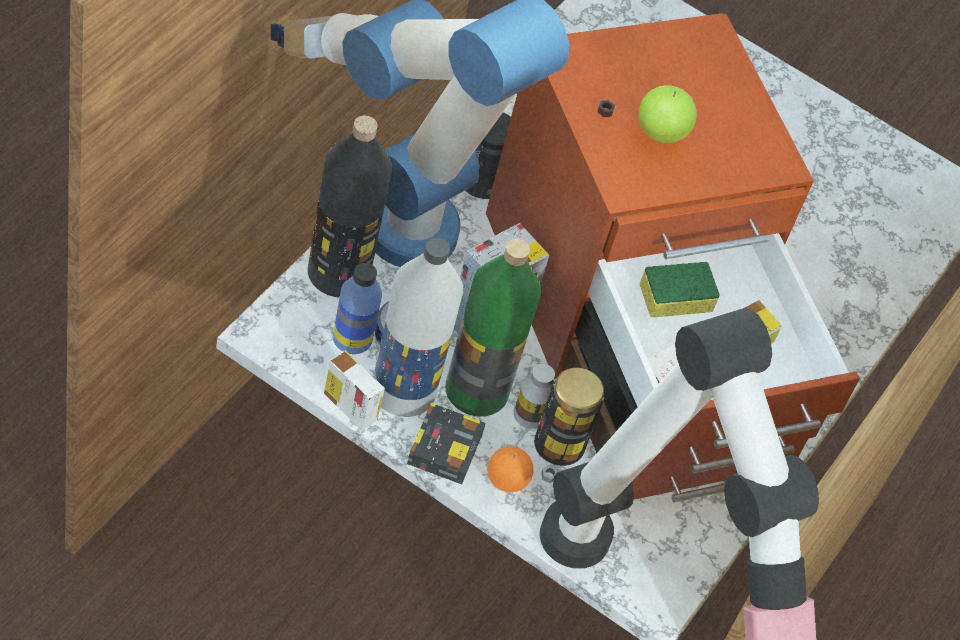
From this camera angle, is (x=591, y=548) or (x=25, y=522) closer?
(x=591, y=548)

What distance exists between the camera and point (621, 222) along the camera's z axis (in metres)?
2.570

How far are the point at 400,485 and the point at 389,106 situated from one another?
672 millimetres

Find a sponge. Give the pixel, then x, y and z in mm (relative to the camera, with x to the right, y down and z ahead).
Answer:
[679,289], at (258, -39, 2687)

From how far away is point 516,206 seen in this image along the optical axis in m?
2.875

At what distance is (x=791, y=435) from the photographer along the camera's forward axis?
271.4 centimetres

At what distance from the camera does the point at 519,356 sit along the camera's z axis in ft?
8.897

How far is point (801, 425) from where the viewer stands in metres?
2.583

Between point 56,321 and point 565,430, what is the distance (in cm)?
141.4

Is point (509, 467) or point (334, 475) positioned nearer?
point (509, 467)

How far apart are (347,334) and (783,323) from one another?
578 millimetres

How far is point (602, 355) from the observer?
8.856 feet

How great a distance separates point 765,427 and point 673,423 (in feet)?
0.458

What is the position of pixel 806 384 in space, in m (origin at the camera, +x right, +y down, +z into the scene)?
(0.405, 0.080, 2.580)

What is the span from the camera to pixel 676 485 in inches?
106.88

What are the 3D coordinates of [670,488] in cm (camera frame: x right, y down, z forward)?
(25.2, 22.3, 275.0)

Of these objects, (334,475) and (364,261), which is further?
(334,475)

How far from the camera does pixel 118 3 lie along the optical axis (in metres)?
2.544
